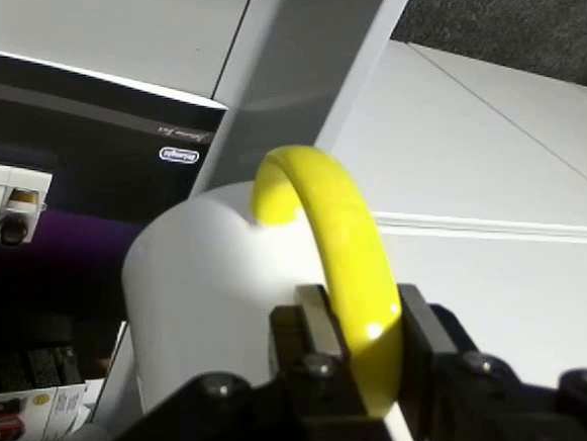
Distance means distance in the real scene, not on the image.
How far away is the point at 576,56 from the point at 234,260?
1626 millimetres

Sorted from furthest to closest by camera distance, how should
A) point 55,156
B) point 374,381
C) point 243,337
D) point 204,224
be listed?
1. point 55,156
2. point 204,224
3. point 243,337
4. point 374,381

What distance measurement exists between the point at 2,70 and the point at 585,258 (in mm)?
557

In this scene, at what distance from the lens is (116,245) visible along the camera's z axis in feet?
1.245

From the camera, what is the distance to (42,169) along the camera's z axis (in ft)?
1.079

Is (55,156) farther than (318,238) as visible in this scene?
Yes

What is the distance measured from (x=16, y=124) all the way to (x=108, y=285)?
0.400 ft

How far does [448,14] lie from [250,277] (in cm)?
128.8

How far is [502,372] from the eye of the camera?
0.130 m

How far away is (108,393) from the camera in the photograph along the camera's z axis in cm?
45.3

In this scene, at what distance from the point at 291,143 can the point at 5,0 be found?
5.52 inches

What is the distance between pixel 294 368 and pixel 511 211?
2.006 ft

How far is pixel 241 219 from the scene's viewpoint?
7.90 inches

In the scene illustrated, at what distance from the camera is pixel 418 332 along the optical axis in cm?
14.5

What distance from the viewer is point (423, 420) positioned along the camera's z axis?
14.2cm

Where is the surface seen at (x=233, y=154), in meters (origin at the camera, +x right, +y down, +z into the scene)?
(-0.032, -0.035, 0.365)

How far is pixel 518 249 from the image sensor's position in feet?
2.060

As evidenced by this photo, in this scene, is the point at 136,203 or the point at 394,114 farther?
the point at 394,114

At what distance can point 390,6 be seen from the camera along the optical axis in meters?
0.292

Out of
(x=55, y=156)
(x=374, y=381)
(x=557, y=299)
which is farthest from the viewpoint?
(x=557, y=299)

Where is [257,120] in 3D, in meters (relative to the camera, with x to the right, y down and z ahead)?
(-0.019, -0.050, 0.350)

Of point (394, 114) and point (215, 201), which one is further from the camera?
point (394, 114)

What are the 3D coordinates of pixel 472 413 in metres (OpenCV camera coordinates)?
(0.029, 0.031, 0.115)
